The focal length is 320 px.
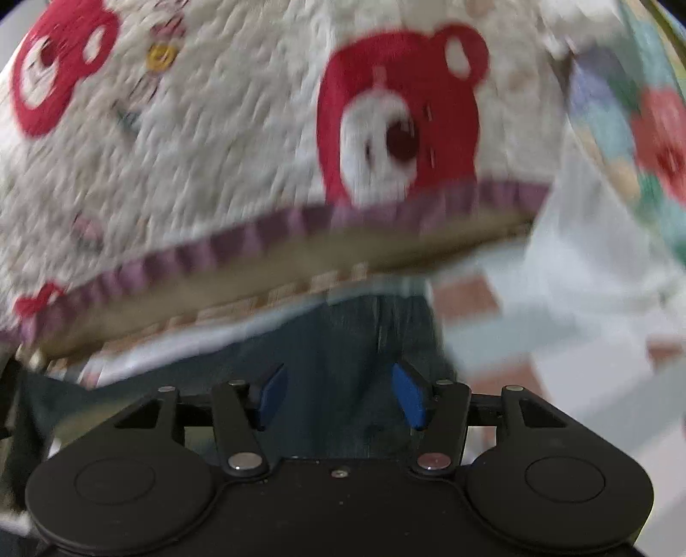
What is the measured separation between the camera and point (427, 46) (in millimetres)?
209

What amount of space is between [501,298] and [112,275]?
0.50 meters

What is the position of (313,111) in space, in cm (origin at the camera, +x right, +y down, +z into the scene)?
(-2.2, -16.2, 24.9)

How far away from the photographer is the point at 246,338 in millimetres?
382

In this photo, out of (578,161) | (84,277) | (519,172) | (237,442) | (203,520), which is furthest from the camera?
(84,277)

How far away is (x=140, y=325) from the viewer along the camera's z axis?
1.472 feet

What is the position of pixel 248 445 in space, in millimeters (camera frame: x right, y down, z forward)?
(-19, 32, 62)

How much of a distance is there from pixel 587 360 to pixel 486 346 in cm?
10.6

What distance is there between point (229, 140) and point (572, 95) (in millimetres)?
344

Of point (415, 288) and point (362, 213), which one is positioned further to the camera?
point (415, 288)

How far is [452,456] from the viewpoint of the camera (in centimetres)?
5.7

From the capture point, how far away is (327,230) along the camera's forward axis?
0.35 metres

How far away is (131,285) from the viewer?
1.253 ft

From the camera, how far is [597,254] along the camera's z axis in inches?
10.50

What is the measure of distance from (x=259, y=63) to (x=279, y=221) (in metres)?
0.17

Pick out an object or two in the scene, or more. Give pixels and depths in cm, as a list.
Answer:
- bear quilt (214, 142): 27.3 cm
- checked sheet (535, 325): 27.4 cm

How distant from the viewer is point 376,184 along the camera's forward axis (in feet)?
0.88

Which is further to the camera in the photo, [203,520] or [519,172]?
[519,172]
